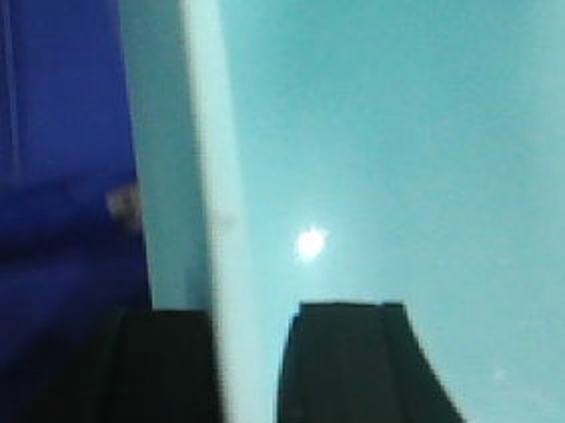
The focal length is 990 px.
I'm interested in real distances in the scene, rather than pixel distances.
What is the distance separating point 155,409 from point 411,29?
0.485 ft

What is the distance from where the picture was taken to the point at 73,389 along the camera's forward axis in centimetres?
9.5

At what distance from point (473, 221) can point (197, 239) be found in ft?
0.37

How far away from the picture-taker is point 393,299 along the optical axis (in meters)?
0.22

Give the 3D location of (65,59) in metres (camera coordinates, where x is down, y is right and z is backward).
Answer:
(-0.063, -0.091, -0.407)

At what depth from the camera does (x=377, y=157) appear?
0.22m

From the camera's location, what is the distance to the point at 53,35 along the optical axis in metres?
0.39

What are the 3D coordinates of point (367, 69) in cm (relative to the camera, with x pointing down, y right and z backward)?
(-3.2, 1.9, -22.2)

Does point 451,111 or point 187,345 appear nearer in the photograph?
point 187,345

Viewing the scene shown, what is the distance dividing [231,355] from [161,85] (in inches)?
2.28

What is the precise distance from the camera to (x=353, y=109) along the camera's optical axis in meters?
0.22

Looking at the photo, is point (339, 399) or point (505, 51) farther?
point (505, 51)

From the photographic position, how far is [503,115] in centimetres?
22.6

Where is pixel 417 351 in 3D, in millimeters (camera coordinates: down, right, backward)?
(14, 13, -100)

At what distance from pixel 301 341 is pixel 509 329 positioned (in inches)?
5.19

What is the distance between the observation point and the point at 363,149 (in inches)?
8.67

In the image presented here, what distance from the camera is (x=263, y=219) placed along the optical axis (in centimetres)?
21.8

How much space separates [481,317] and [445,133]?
1.60 inches

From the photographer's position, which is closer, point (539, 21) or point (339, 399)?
point (339, 399)

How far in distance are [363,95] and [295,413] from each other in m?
0.14

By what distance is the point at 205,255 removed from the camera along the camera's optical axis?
4.47 inches
